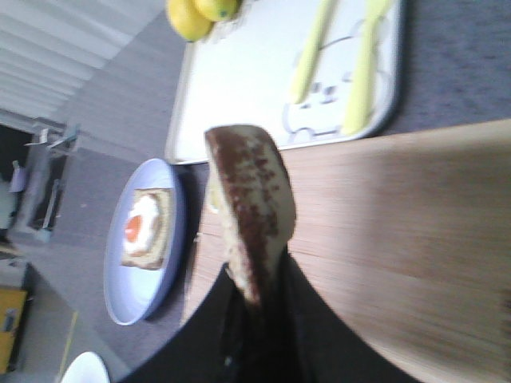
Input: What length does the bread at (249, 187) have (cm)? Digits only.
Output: 4.2
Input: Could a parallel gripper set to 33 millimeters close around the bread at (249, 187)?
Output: Yes
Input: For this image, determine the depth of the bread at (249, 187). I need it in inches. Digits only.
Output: 3.9
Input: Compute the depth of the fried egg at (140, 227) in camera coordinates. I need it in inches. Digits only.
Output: 20.0
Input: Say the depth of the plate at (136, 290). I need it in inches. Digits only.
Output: 21.7
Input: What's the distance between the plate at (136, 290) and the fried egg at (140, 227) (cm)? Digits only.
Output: 10.5
